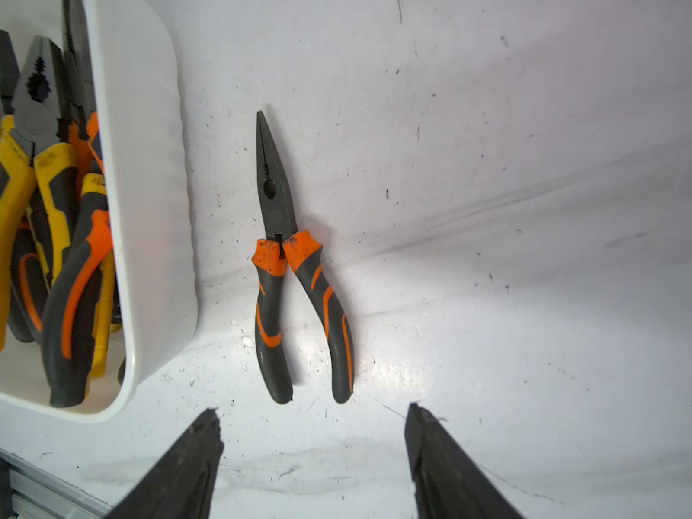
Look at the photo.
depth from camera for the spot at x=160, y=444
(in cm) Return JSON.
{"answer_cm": 22.4}
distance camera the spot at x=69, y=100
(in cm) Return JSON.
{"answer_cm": 15.5}
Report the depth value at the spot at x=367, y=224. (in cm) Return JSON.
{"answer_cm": 16.5}
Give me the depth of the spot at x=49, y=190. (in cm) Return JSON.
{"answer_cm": 14.9}
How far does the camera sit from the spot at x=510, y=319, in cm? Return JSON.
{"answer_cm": 15.7}
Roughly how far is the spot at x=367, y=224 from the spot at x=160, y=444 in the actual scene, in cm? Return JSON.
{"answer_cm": 23.8}
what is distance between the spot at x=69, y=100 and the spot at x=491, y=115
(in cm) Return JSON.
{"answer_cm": 23.4}
